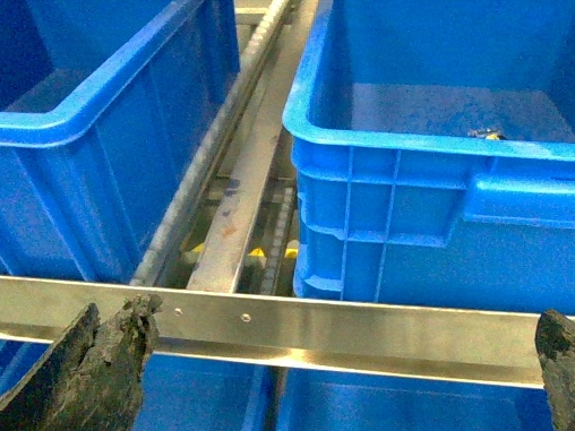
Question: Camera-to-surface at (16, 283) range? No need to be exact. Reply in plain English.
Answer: Its depth is about 379 millimetres.

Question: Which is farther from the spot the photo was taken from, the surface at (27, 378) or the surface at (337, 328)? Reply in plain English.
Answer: The surface at (337, 328) is more distant.

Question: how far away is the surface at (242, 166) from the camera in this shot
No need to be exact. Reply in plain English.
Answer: Roughly 512 millimetres.

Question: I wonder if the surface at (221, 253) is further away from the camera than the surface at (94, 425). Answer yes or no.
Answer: Yes.

